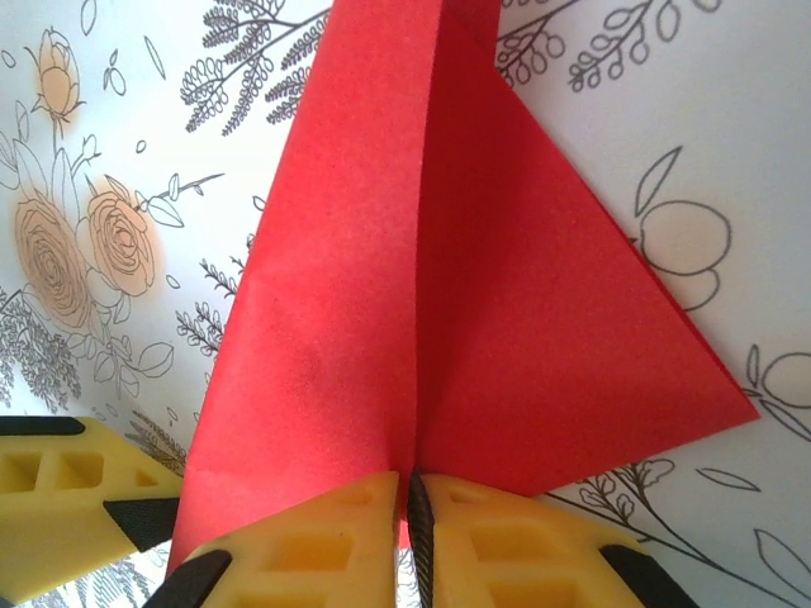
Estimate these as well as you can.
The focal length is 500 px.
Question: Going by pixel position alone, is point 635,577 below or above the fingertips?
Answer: below

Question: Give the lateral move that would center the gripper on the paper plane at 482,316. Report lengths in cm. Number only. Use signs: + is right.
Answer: +1

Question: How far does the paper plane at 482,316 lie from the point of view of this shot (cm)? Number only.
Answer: 7

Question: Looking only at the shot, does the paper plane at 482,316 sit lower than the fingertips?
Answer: no

